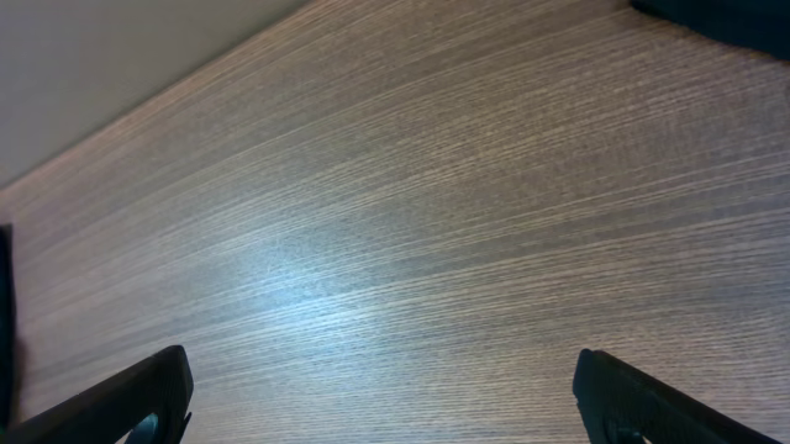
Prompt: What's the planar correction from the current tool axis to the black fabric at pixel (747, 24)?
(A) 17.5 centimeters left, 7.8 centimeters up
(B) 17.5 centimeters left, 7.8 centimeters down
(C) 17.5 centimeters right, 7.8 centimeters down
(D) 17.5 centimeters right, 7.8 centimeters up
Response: D

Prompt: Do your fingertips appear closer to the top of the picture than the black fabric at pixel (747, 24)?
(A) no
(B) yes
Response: A

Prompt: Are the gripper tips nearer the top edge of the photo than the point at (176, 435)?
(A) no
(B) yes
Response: B

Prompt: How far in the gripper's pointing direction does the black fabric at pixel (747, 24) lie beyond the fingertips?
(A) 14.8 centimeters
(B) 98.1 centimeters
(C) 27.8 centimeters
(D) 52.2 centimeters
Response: A

